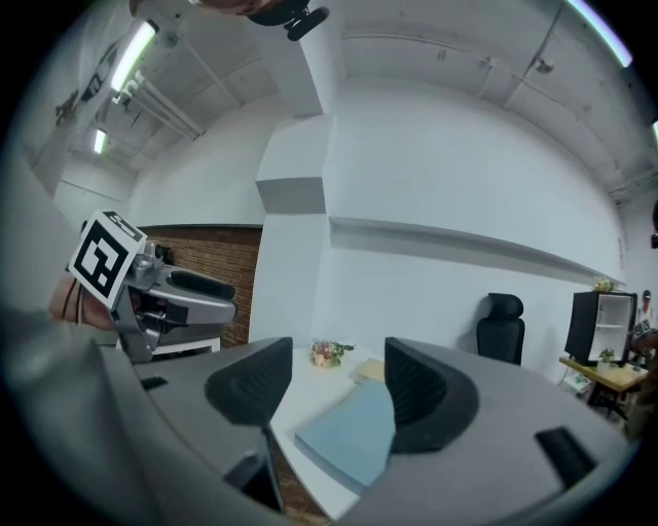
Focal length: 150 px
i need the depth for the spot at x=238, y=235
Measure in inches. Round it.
Maybe 46 inches.
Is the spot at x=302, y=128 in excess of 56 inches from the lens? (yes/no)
No.
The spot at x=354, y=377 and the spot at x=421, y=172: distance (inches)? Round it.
Just about 44 inches.
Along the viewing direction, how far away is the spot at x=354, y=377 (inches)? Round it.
The camera is 21 inches from the spot at x=354, y=377.
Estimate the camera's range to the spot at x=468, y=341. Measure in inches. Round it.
Roughly 30 inches from the viewpoint.
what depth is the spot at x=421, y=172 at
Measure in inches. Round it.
The spot at x=421, y=172 sits about 31 inches away.
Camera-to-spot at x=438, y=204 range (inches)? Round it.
Depth: 29 inches.
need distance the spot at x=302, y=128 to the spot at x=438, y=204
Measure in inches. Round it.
approx 36 inches
